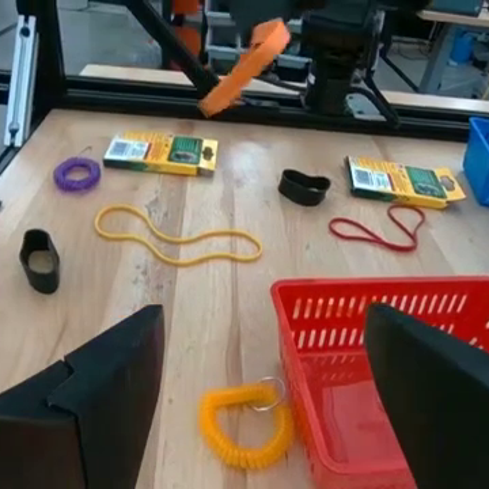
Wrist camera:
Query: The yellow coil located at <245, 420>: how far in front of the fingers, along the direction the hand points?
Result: Counting only the direction the gripper points, the yellow coil located at <245, 420> is ahead of the jaw tips by 0.105 m.
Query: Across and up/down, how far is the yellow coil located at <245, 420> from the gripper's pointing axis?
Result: The in-plane displacement from the gripper axis to the yellow coil located at <245, 420> amounts to 0.003 m right and 0.127 m down.
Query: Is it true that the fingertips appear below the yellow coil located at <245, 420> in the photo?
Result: No.
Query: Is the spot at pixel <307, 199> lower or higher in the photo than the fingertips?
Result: In the photo, the spot at pixel <307, 199> appears higher than the fingertips.
